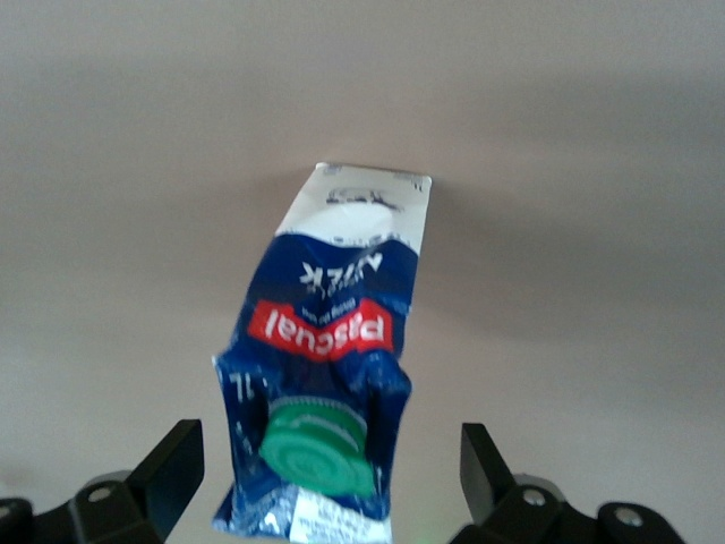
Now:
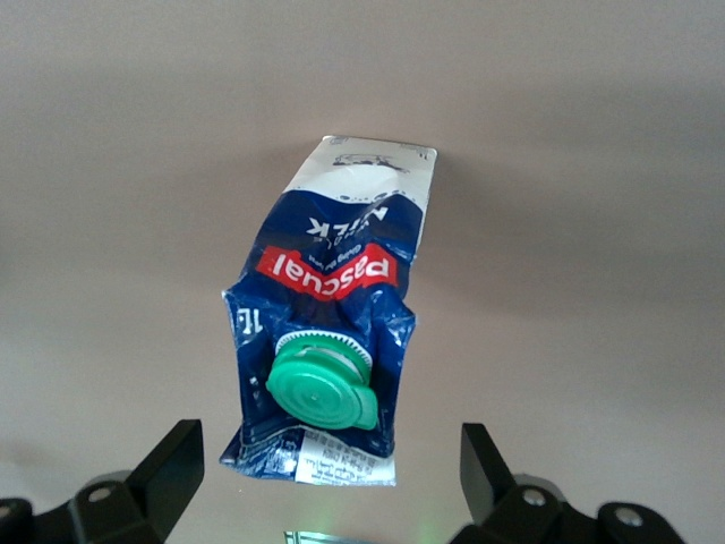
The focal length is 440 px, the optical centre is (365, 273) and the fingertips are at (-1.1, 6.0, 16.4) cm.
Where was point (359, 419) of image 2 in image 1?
[354, 487]
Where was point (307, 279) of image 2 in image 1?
[300, 336]
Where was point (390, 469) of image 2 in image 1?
[386, 529]
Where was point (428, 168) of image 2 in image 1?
[423, 201]
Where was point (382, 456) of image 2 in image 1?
[378, 519]
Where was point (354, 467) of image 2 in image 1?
[349, 528]
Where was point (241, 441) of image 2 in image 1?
[233, 506]
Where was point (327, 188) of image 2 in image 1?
[321, 230]
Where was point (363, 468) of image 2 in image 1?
[358, 529]
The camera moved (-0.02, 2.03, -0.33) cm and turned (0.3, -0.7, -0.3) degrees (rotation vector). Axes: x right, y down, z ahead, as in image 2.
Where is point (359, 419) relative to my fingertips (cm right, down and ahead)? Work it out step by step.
Same point in image 1: (354, 487)
Lens distortion: small
Corrected for the turn = (354, 487) rotated by (-0.3, 0.7, 0.3) degrees = (358, 490)
Disparity in y = 490 - 419 = 71 px
Pixels from centre = 490 - 273 = 217 px
Depth = (focal length * move down - pixels from centre * move ahead) / disparity = (440 * 2.03 - 217 * (-0.33)) / 71 = (893.2 - (-71.61)) / 71 = 964.81 / 71 = 13.6 cm
Right of the camera = (x - centre x) * depth / focal length = (359 - 365) * 13.6 / 440 = -0.2 cm
Down from the camera = (y - centre y) * depth / focal length = (419 - 273) * 13.6 / 440 = 4.5 cm
From the fingertips = (right, down, depth) - fingertips = (-0.2, 4.5, 13.6) - (-1.1, 6.0, 16.4) = (0.9, -1.5, -2.8) cm
Between the fingers? maybe
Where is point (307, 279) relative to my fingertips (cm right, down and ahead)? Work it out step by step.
Same point in image 1: (300, 336)
Lens distortion: small
Corrected for the turn = (300, 336) rotated by (-0.3, 0.7, 0.3) degrees = (305, 338)
Disparity in y = 338 - 279 = 59 px
Pixels from centre = 338 - 273 = 65 px
Depth = (focal length * move down - pixels from centre * move ahead) / disparity = (440 * 2.03 - 65 * (-0.33)) / 59 = (893.2 - (-21.45)) / 59 = 914.65 / 59 = 15.5 cm
Right of the camera = (x - centre x) * depth / focal length = (307 - 365) * 15.5 / 440 = -2.0 cm
Down from the camera = (y - centre y) * depth / focal length = (279 - 273) * 15.5 / 440 = 0.2 cm
From the fingertips = (right, down, depth) - fingertips = (-2.0, 0.2, 15.5) - (-1.1, 6.0, 16.4) = (-0.9, -5.8, -0.9) cm
Between the fingers? no
